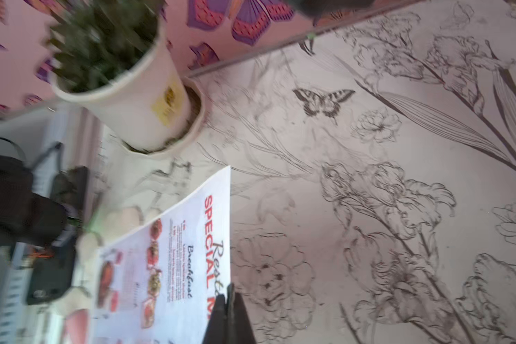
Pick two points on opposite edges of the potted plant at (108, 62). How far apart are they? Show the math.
Physical size ~ 15.8 cm
Endpoints: (50, 78), (166, 48)
Size in the image = sqrt((166 - 50)**2 + (78 - 48)**2) = 120 px
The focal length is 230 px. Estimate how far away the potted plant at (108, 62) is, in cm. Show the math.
Distance = focal length * physical size / size in the image = 230 * 15.8 / 120 = 30.3 cm
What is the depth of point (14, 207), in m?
0.277
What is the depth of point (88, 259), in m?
0.340
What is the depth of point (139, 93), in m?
0.296
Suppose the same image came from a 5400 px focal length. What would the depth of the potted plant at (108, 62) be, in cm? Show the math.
Distance = focal length * physical size / size in the image = 5400 * 15.8 / 120 = 711.0 cm
